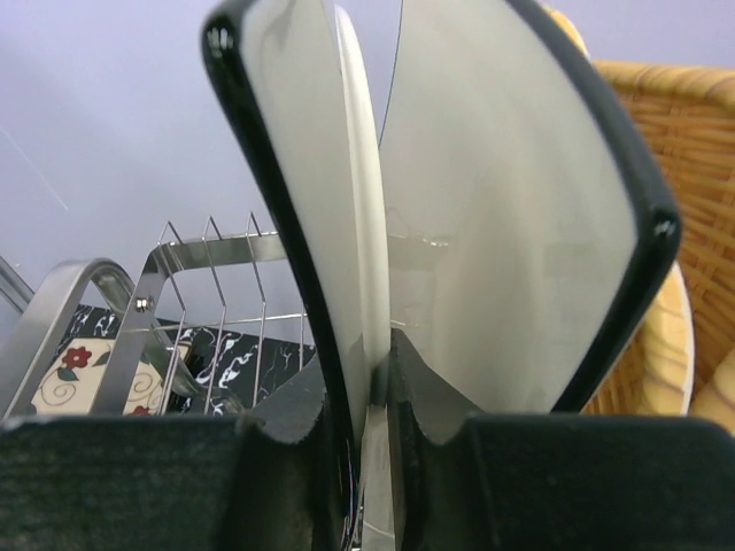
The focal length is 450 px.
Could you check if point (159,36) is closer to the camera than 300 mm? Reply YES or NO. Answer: NO.
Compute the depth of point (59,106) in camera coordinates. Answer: 487 mm.
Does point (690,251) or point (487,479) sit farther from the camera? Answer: Point (690,251).
